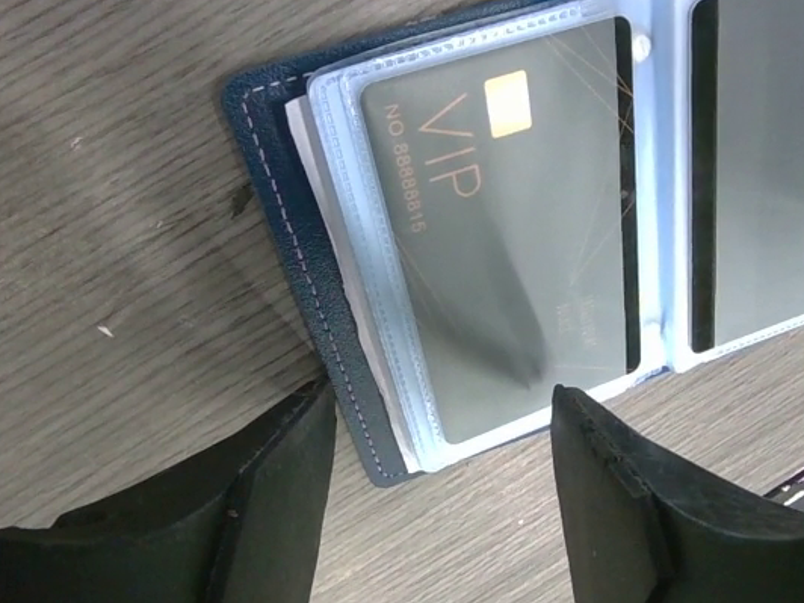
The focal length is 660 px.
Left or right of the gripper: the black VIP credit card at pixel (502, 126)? Right.
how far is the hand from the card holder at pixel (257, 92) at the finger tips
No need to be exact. 7 cm.
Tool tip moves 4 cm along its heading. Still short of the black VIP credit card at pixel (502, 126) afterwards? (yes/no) No.
